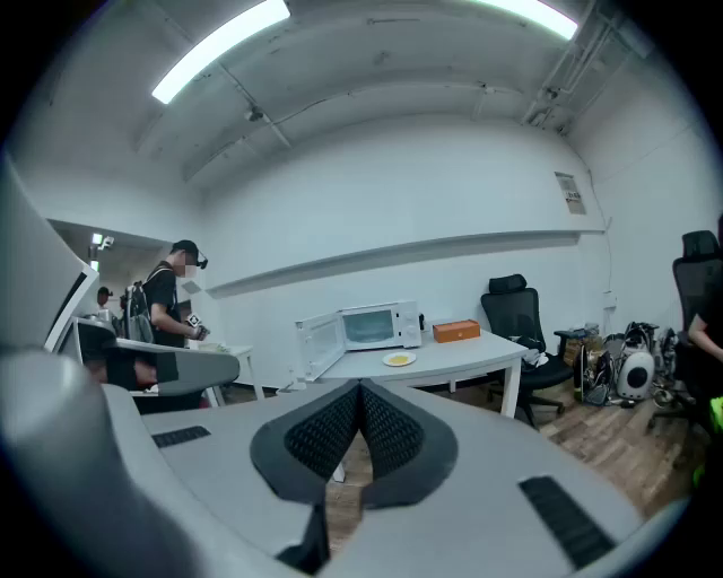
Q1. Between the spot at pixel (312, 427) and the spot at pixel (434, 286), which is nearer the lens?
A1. spot at pixel (312, 427)

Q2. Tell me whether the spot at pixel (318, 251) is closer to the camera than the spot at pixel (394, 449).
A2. No.

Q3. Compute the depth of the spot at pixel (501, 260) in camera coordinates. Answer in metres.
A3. 1.41

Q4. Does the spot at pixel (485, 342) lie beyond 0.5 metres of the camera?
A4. Yes.

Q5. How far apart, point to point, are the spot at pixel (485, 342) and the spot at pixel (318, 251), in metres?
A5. 1.52

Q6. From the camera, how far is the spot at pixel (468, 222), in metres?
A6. 1.35

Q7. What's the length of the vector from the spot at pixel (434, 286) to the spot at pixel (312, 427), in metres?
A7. 1.64

